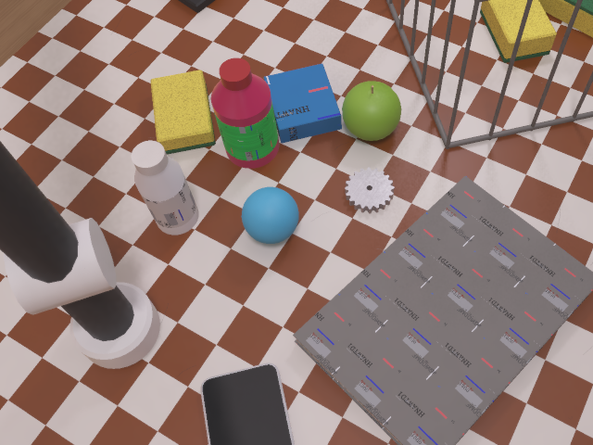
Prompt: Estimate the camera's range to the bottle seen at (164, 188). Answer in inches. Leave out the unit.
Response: 24.2

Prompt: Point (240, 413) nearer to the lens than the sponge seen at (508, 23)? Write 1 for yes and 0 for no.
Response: 1

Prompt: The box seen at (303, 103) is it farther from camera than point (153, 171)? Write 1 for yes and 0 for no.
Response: 1

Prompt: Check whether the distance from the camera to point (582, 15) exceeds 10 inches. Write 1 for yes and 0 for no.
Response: 1

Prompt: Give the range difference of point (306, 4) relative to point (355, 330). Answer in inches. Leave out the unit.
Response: 9.4

